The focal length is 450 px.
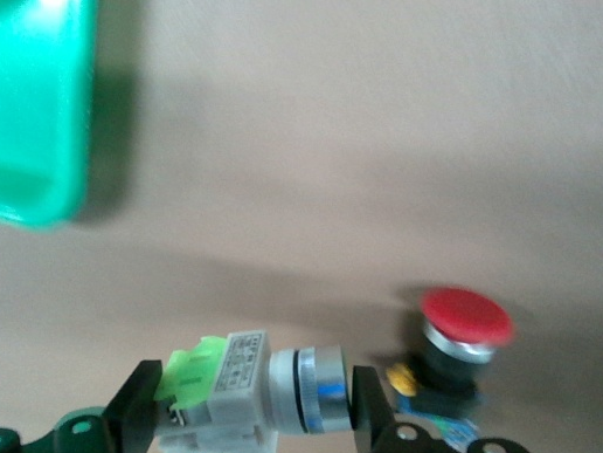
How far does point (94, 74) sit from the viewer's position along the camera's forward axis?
0.21 m

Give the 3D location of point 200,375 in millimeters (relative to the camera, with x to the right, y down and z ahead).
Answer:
(-32, 47, 140)

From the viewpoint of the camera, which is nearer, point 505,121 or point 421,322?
point 505,121

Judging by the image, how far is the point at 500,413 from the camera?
237 millimetres

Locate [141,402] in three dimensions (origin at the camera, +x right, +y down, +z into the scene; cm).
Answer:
(-4.8, 5.2, 13.3)

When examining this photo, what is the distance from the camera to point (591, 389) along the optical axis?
22.7cm

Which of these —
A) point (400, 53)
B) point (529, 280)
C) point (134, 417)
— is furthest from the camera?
point (529, 280)

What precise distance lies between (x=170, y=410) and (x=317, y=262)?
0.11 meters

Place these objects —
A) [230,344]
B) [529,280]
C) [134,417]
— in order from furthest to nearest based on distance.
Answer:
[529,280] → [230,344] → [134,417]

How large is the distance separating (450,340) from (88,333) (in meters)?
0.19

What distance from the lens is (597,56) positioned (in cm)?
18.2

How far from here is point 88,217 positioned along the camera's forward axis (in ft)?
0.75

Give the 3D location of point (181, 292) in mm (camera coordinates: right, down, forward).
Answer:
(-63, 34, 236)

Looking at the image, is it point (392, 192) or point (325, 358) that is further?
point (392, 192)

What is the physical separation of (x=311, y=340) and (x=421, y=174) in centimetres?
10.1

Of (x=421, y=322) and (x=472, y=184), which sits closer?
(x=472, y=184)

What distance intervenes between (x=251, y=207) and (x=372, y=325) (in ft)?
0.28

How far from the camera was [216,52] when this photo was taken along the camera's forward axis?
0.650 ft

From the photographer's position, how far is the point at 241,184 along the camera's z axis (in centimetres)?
21.5

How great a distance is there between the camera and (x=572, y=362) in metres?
0.22

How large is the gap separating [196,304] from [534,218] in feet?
0.55

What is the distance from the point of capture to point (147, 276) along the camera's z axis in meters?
0.24

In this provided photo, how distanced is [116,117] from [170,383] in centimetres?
13.2
